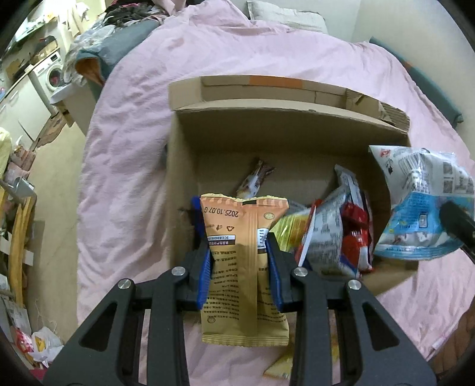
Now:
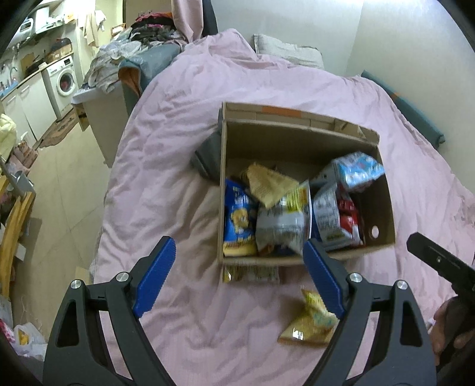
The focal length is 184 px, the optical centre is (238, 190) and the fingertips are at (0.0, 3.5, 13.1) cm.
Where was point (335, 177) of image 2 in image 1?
[343, 185]
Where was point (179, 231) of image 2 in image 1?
[149, 252]
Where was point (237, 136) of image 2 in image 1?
[203, 127]
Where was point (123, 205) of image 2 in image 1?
[91, 222]
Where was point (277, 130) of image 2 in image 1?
[264, 114]
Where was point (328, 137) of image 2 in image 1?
[338, 120]
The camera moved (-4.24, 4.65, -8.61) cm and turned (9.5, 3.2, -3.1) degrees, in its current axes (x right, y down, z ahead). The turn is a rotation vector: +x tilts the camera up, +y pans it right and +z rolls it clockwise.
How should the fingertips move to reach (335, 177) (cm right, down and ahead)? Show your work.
Same point in image 1: (343, 185)
Lens distortion: significant, but it mostly cancels in the depth
Corrected for the turn = (343, 185) rotated by (-9.5, -3.2, 3.1) degrees = (330, 221)
Parallax in y = 221 - 177 = 44 px
Pixels from centre = 221 - 190 = 31 px
Depth = (focal length × move down - pixels from centre × move ahead) / parallax = (184 × 4.65 - 31 × (-8.61)) / 44 = (855.6 - (-266.91)) / 44 = 1122.51 / 44 = 25.5 cm
Right of the camera ≈ 15.0 cm
Down from the camera ≈ -2.1 cm
From the fingertips = (right, down, depth) - fingertips = (15.0, -2.1, 25.5) - (0.0, 3.5, 13.1) = (15.0, -5.6, 12.4) cm
Is that point where the fingertips would close? no
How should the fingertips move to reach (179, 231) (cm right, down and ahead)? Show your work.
Same point in image 1: (149, 252)
Lens distortion: too large to triangulate
Estimated depth ≈ 28.1 cm
Right of the camera ≈ -9.5 cm
Down from the camera ≈ 6.5 cm
From the fingertips = (right, down, depth) - fingertips = (-9.5, 6.5, 28.1) - (0.0, 3.5, 13.1) = (-9.5, 3.0, 15.0) cm
Is that point where the fingertips would close? no
